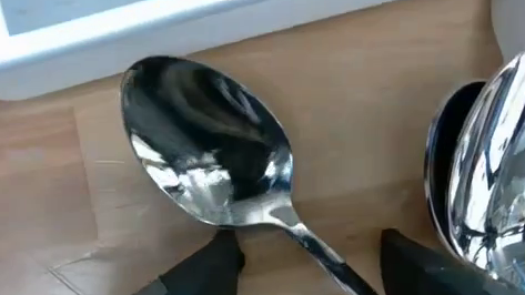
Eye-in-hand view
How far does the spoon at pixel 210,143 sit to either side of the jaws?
2.7 cm to the left.
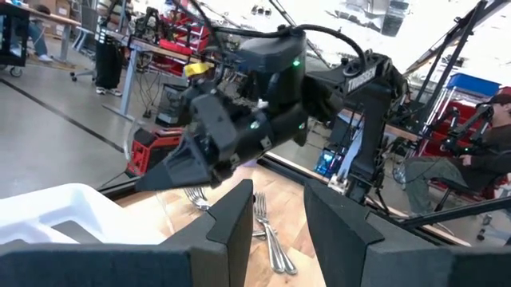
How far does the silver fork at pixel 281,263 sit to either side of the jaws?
2.9 cm to the right.
